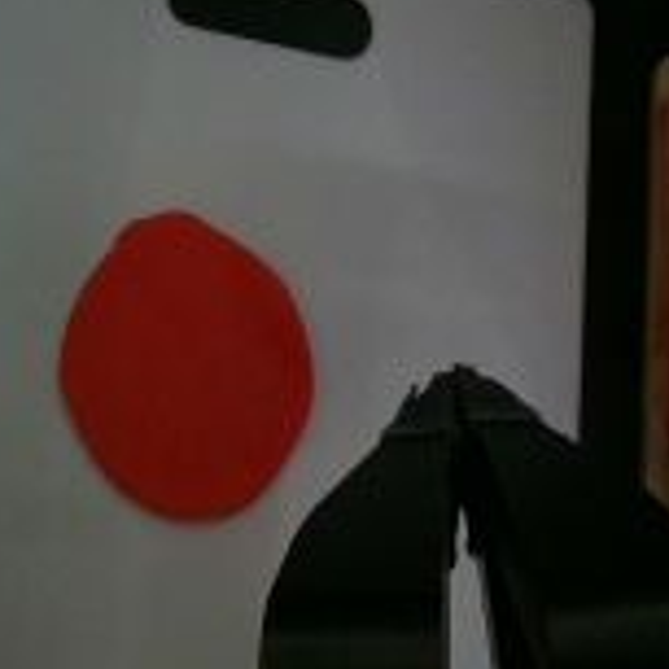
Operator: Range to pixel column 238, row 67?
Robot: Its depth is about 0.295 m.
Operator: Depth of pixel column 325, row 19 from the viewer?
Robot: I'd estimate 0.301 m.
Operator: Which is farther from the spot the photo was taken from, pixel column 592, row 2 or pixel column 238, row 465?
Robot: The farther one is pixel column 592, row 2.
Operator: Where along the depth axis is pixel column 45, row 198, counting from the camera?
Robot: Pixel column 45, row 198 sits about 0.282 m away.
Operator: What is the distance between the camera and pixel column 513, row 378?
Robot: It's about 0.279 m away.
Operator: From pixel column 45, row 198, how far is pixel column 592, row 2?
Robot: Approximately 0.249 m.
Operator: What depth does the camera see pixel column 190, row 448 at?
Robot: About 0.264 m from the camera.
